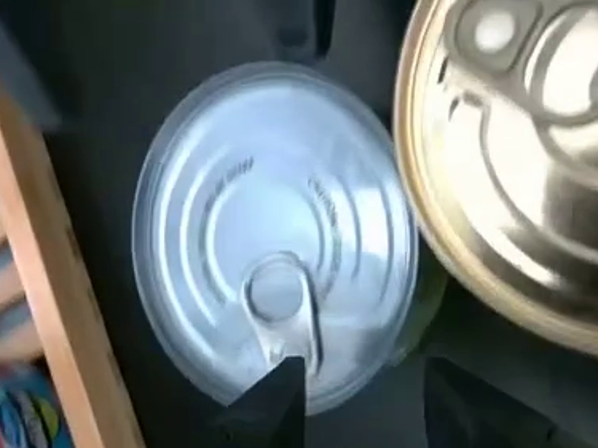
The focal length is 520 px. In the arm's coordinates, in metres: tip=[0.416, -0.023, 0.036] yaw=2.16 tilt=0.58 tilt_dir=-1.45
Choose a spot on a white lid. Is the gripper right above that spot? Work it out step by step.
White lid: pixel (278, 300)
Going straight down, the gripper lands at: (389, 368)
Offset right in the image: about -0.027 m
Offset up in the image: about 0.015 m
Image right, in the arm's axes = (cos(yaw), sin(yaw)) = (cos(2.16), sin(2.16)) = (-0.556, 0.831)
Image up, in the arm's axes = (-sin(yaw), cos(yaw)) = (-0.831, -0.556)
Move = offset right * image right + offset up * image up = -0.027 * (-0.556, 0.831) + 0.015 * (-0.831, -0.556) = (0.003, -0.031) m
Goal = tip + move = (0.416, -0.023) + (0.003, -0.031) = (0.419, -0.054) m
Length of the move = sqrt(0.003^2 + (-0.031)^2) = 0.031 m
Lined up (within 0.02 m)? 0.031 >= 0.02, so no
